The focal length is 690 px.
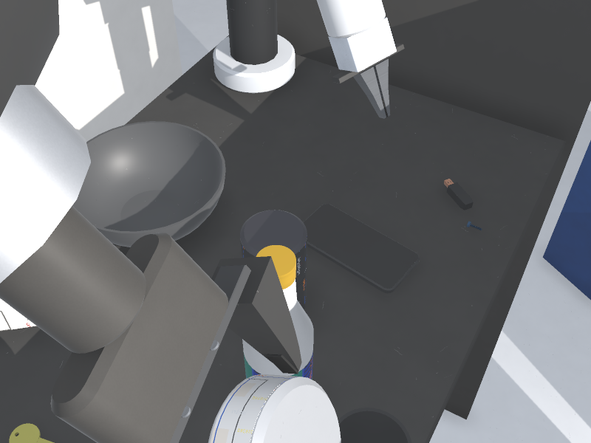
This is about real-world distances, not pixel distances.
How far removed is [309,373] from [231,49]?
582 mm

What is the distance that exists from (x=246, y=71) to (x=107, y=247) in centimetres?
77.1

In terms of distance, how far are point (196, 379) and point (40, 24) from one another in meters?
0.163

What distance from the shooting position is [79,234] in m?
0.254

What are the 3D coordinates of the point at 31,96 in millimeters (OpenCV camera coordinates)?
(-87, -41, 227)

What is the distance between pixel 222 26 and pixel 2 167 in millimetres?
2628

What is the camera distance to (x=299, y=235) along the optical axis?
2.199 feet

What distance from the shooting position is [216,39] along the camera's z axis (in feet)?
8.705

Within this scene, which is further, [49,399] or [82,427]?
[49,399]

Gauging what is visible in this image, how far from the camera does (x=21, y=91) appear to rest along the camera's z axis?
0.723ft

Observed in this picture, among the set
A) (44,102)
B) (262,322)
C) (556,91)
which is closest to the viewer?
(44,102)

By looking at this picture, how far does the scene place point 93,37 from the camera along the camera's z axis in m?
1.038

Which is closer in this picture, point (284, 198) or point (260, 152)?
point (284, 198)

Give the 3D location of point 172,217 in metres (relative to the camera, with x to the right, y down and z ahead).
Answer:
(-0.151, -0.005, 0.848)

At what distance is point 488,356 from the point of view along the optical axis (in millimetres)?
1386

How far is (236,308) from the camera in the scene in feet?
1.151

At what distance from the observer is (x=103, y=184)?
0.864 metres

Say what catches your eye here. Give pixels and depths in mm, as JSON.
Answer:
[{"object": "bowl", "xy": [151, 181], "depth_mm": 887}]
